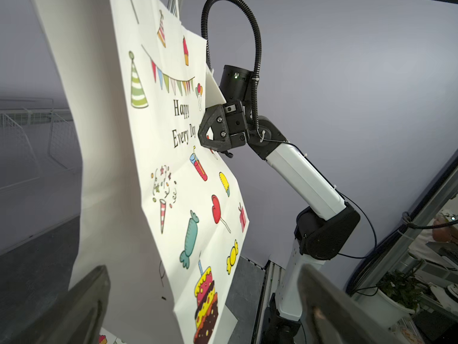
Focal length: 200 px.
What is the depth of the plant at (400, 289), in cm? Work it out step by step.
Actual size ≈ 10.2 cm
Endpoints: (394, 301), (409, 273)
Size in pixels = √((409 − 394)² + (301 − 273)²) = 32 px
Depth = focal length × actual size ÷ size in pixels = 200 × 10.2 ÷ 32 = 63.7 cm
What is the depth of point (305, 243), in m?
0.403
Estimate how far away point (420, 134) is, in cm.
57.8
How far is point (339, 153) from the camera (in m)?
0.670
